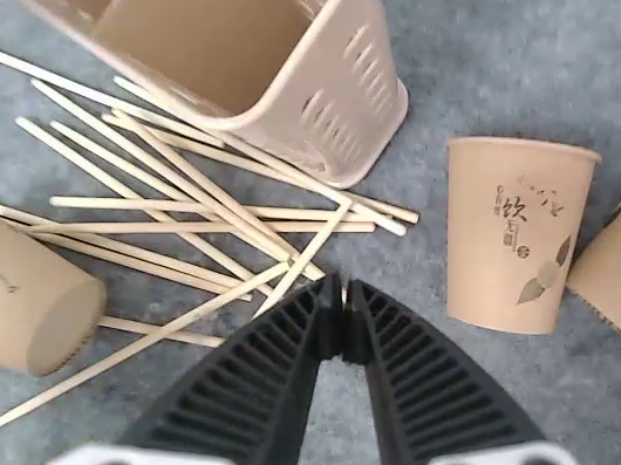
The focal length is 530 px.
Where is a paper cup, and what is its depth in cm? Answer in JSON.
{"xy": [517, 191], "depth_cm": 23.7}
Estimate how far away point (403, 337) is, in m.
0.108
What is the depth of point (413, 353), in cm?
10.4
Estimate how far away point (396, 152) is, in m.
0.308
